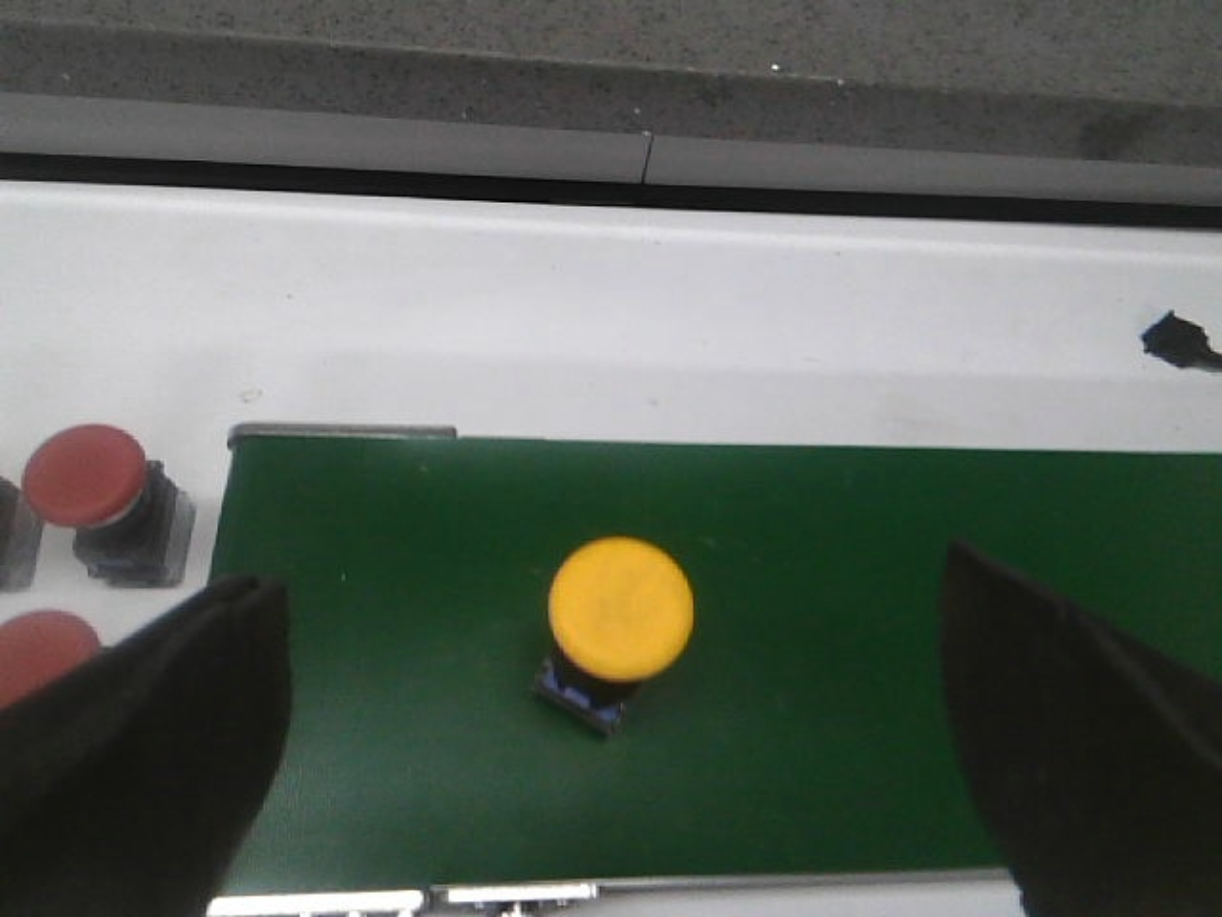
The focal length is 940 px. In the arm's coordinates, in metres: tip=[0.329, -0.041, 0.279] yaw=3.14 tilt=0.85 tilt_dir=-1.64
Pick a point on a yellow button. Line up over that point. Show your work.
Yellow button: at (621, 606)
Spot straight below the gripper: (535, 826)
Gap right in the image: about 0.017 m
Gap up in the image: about 0.049 m
Image right, in the arm's axes = (cos(yaw), sin(yaw)) = (cos(3.14), sin(3.14)) = (-1.000, 0.002)
Image up, in the arm's axes = (-sin(yaw), cos(yaw)) = (-0.002, -1.000)
Move = gap right * image right + gap up * image up = 0.017 * (-1.000, 0.002) + 0.049 * (-0.002, -1.000) = (-0.017, -0.049) m
Goal = tip + move = (0.329, -0.041) + (-0.017, -0.049) = (0.312, -0.090) m
Distance to move = sqrt((-0.017)^2 + (-0.049)^2) = 0.052 m
Lined up already (within 0.02 m)? 0.052 >= 0.02, so no
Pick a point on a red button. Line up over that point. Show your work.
Red button: at (86, 472)
Spot straight below the gripper: (535, 826)
Gap right in the image: about -0.156 m
Gap up in the image: about 0.105 m
Image right, in the arm's axes = (cos(yaw), sin(yaw)) = (cos(3.14), sin(3.14)) = (-1.000, 0.002)
Image up, in the arm's axes = (-sin(yaw), cos(yaw)) = (-0.002, -1.000)
Move = gap right * image right + gap up * image up = -0.156 * (-1.000, 0.002) + 0.105 * (-0.002, -1.000) = (0.156, -0.105) m
Goal = tip + move = (0.329, -0.041) + (0.156, -0.105) = (0.485, -0.146) m
Distance to move = sqrt(0.156^2 + (-0.105)^2) = 0.188 m
Lined up already (within 0.02 m)? 0.188 >= 0.02, so no
